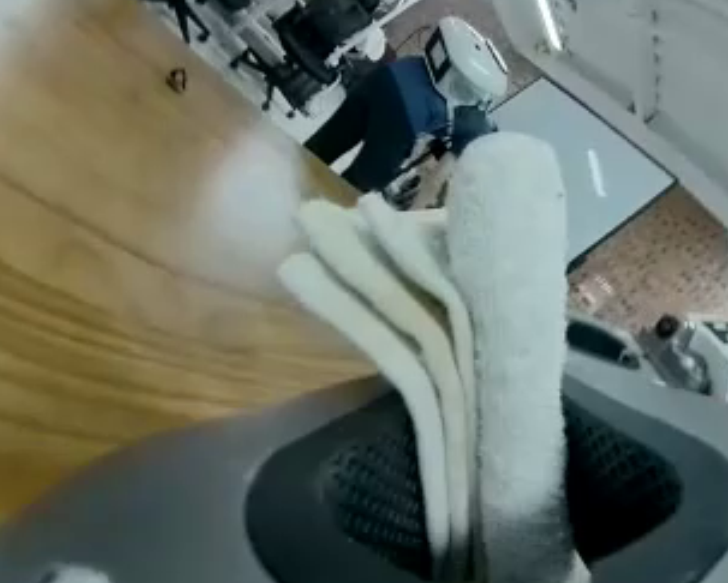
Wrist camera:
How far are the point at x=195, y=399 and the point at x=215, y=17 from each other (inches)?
116.4 in
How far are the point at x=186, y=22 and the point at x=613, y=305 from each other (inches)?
141.6 in
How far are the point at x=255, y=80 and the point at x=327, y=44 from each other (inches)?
24.2 in
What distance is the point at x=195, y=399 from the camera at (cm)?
26.3 cm
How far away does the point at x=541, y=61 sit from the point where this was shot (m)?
3.548 m
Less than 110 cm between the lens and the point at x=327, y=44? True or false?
False
